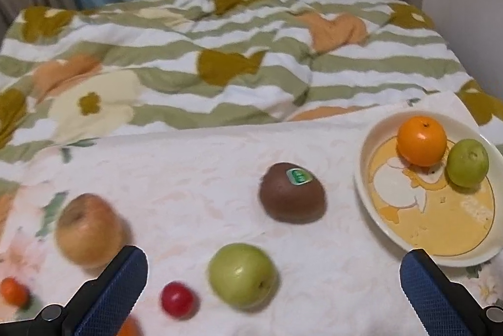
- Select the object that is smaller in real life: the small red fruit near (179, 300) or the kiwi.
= small red fruit
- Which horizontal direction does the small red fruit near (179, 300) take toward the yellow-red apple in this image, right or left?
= left
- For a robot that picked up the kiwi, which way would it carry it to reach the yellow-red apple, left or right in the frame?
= left
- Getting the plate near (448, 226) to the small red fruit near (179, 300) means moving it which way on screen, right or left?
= left
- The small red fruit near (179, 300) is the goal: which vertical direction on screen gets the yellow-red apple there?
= down
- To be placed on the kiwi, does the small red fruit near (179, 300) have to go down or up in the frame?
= up
